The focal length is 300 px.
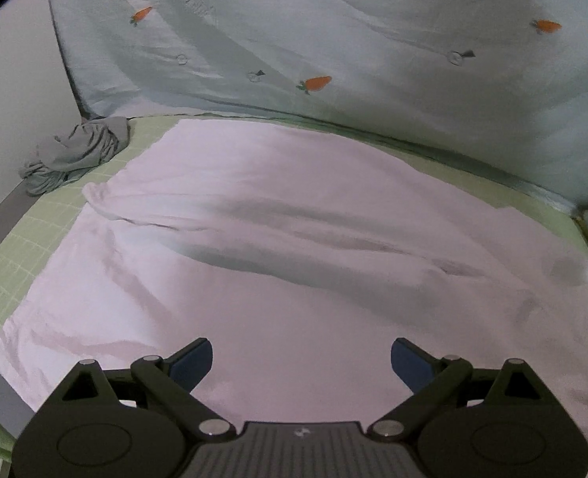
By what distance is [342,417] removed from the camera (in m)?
0.22

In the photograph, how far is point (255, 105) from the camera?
590mm

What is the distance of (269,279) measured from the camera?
31.5cm

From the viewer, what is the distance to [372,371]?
0.805ft

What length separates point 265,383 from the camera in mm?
238

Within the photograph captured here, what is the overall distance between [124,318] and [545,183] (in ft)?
2.51

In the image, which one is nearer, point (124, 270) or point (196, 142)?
point (124, 270)

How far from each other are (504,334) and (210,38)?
0.70 meters

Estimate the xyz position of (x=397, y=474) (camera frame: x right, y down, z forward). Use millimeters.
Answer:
(19, 43, 40)

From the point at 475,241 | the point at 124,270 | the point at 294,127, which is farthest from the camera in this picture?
the point at 294,127

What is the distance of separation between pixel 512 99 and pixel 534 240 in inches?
9.96

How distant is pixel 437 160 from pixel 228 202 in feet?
1.36

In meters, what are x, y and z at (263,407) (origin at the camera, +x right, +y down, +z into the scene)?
(-0.027, 0.143, 0.223)

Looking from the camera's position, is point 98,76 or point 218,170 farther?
point 98,76

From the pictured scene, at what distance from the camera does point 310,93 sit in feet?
1.72

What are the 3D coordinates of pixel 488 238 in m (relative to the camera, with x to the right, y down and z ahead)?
(0.297, -0.008, 0.384)

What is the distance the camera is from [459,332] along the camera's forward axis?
272 millimetres

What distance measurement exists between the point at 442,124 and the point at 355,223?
295mm

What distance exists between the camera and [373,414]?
218 millimetres

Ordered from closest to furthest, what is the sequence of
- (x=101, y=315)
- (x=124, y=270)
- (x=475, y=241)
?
(x=101, y=315), (x=124, y=270), (x=475, y=241)

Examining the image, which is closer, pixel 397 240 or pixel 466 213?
pixel 397 240

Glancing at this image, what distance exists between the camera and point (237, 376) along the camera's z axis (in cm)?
24.2

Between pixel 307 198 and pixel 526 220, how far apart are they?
41.6 cm
